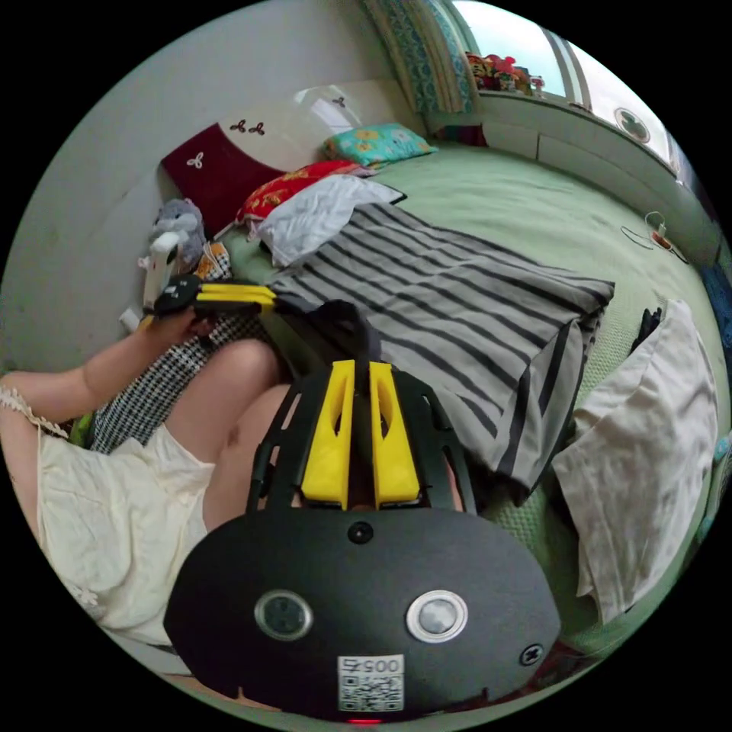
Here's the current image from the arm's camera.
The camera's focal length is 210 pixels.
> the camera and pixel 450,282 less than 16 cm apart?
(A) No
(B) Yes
A
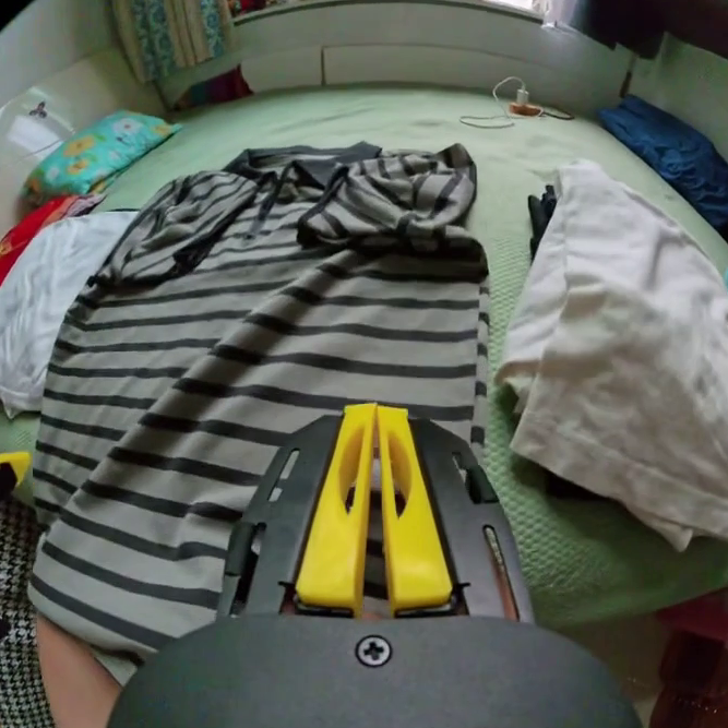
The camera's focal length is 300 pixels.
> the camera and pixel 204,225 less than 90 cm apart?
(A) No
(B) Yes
B
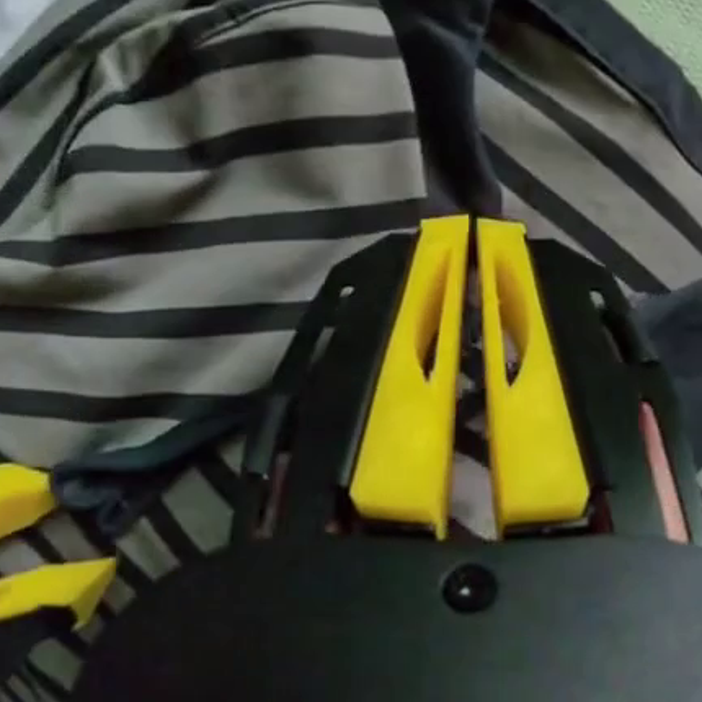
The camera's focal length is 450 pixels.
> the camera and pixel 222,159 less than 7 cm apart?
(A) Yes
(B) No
B
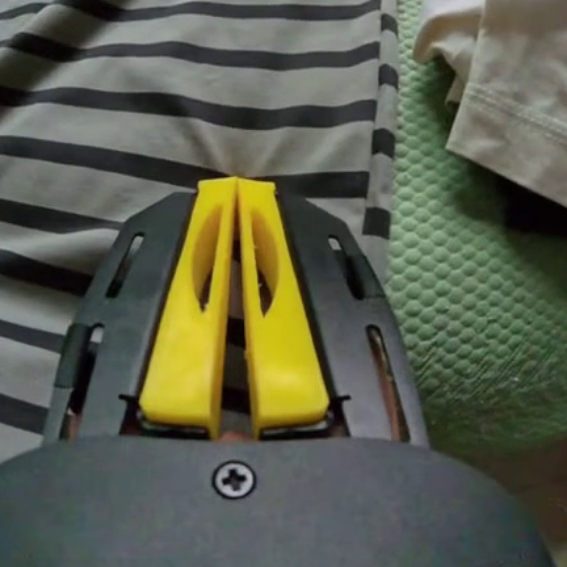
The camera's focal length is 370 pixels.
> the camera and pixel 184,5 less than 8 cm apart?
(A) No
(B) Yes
A
